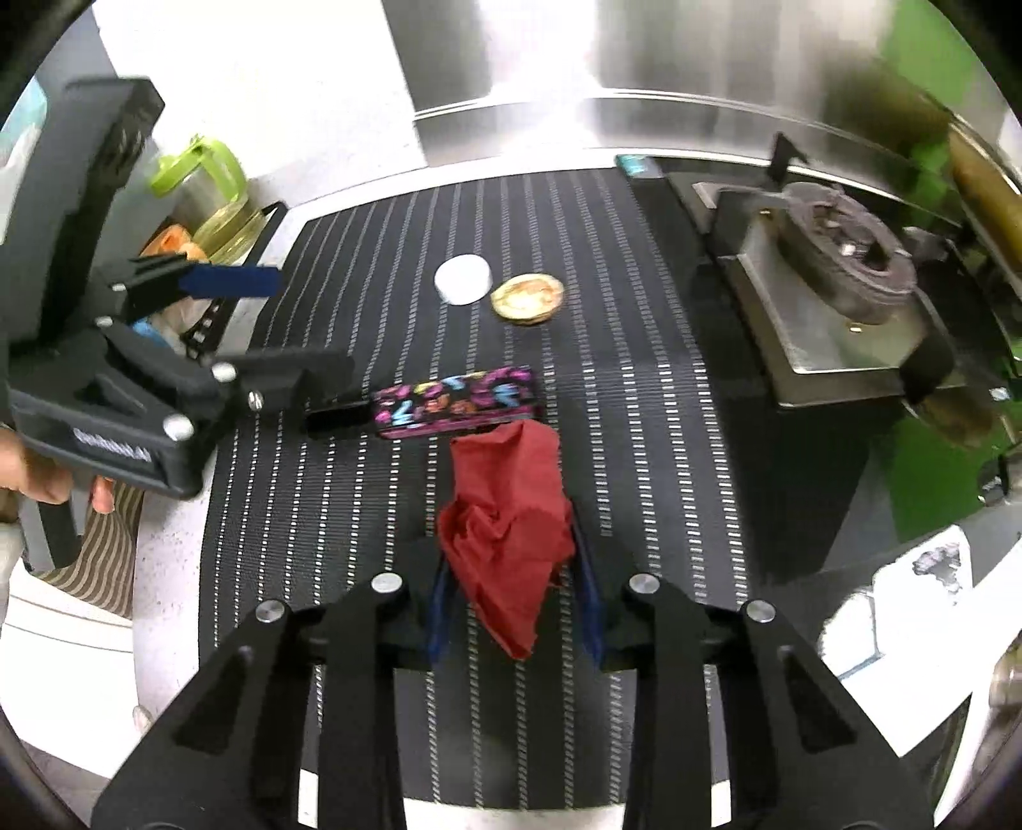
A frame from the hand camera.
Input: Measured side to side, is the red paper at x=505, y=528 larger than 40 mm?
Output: no
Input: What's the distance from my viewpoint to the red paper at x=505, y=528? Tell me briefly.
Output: From the lens, the red paper at x=505, y=528 is about 87 mm away.
